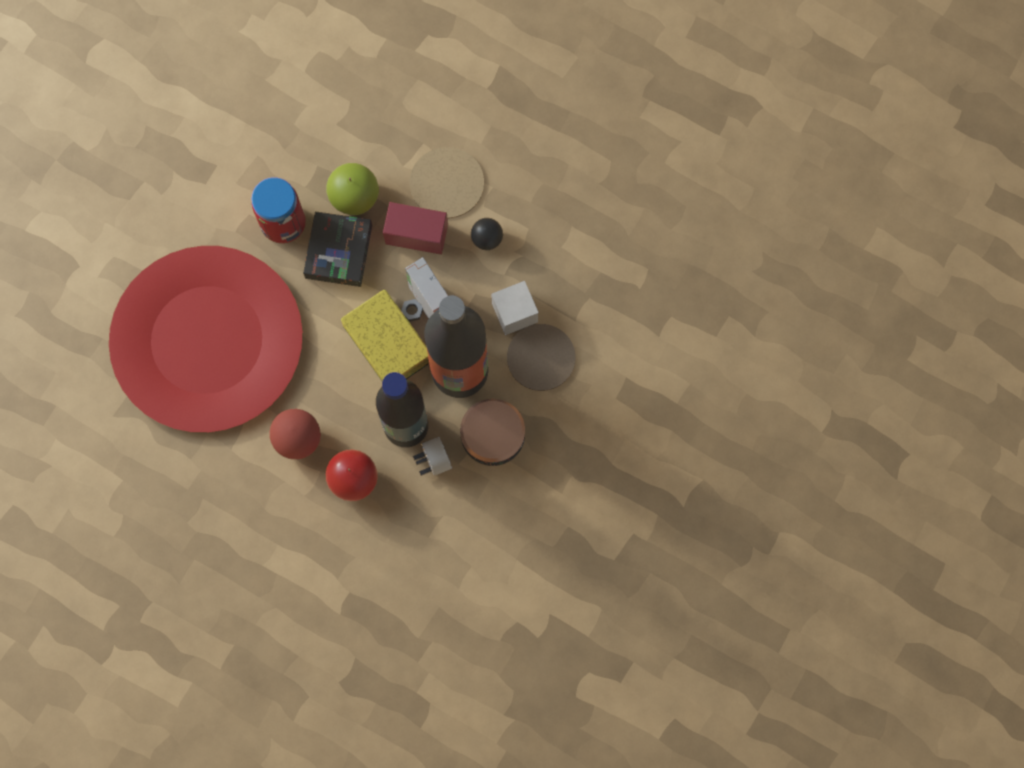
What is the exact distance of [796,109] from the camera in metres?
2.554

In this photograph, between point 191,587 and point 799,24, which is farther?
point 799,24

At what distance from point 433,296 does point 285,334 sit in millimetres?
218

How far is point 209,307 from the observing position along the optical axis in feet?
8.158

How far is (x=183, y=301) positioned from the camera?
2.489 metres

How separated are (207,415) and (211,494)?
10.5 centimetres

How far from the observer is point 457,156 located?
8.321ft

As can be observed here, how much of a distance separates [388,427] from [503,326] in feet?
0.746

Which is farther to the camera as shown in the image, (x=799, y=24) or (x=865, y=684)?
(x=799, y=24)

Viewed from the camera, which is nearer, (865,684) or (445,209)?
(865,684)

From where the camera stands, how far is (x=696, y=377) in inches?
97.02

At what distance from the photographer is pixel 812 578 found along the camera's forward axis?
240.0 cm

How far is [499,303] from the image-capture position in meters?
2.441

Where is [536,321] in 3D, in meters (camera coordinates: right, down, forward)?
(0.033, -0.084, 2.477)

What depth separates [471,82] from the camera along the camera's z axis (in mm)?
2566

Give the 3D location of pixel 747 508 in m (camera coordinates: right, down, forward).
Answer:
(0.308, 0.163, 2.422)

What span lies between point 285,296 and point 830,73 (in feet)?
2.669
